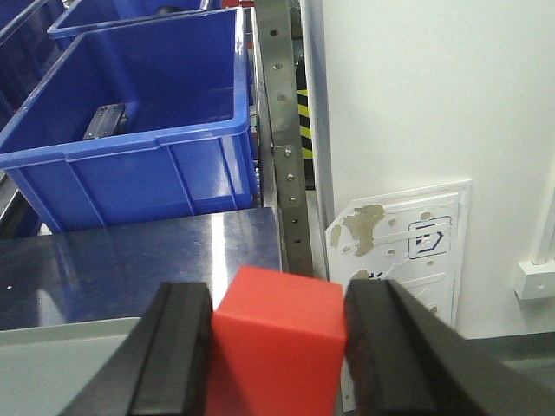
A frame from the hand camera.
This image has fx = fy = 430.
### Find the real distance, not the image one, between the point at (372, 349) and the point at (16, 95). No need to be exact.
Approx. 115 cm.

### Guess how far the point at (199, 312) is from the lens. No need to be exact.
Approx. 9 cm.

### depth from camera for the point at (539, 252)
No need to be exact.
Approx. 100 cm.

### Need to know if the point at (16, 95) is further from the camera than the point at (144, 342).
Yes.

